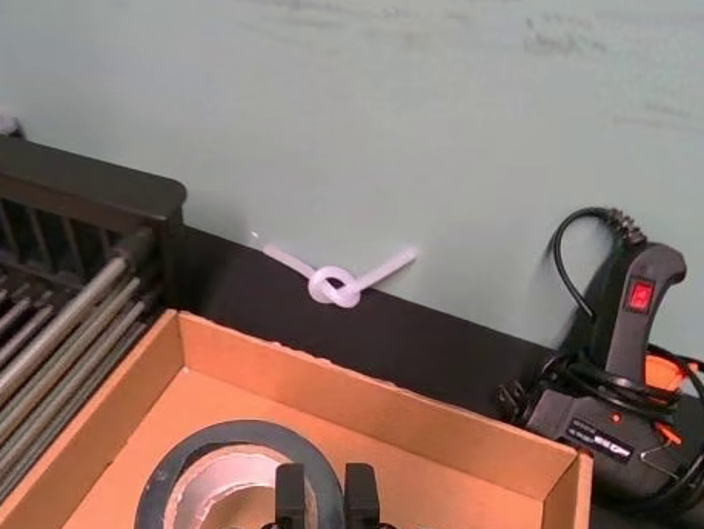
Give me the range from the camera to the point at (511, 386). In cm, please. I'd say 31.6 cm.
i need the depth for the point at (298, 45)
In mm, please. Maybe 305 mm.
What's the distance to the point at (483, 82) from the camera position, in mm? Roughly 279 mm.
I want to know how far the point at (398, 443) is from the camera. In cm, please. Its depth is about 29.3 cm.
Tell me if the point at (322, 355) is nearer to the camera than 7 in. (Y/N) N
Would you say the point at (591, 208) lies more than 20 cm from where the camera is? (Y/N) Y
